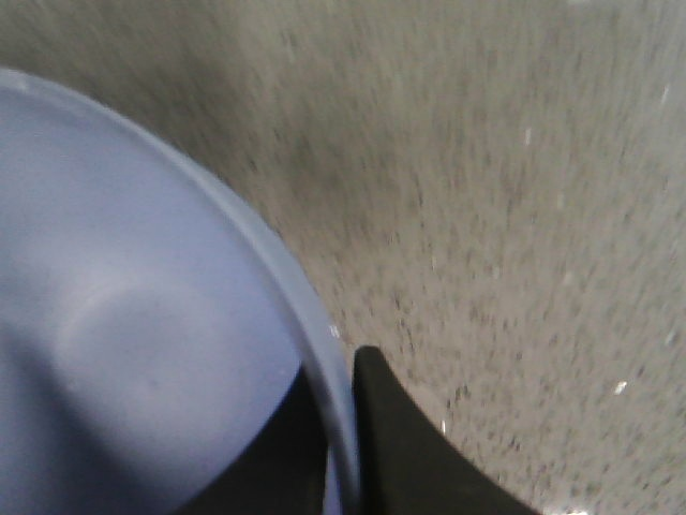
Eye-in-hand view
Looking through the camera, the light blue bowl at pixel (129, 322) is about 153 millimetres away.
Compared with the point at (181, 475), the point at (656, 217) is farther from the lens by 112 millimetres.
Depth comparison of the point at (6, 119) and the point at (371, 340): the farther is the point at (371, 340).
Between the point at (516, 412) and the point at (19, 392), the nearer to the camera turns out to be the point at (19, 392).
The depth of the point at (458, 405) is 256 millimetres.
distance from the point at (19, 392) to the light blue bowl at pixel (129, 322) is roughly 38 millimetres
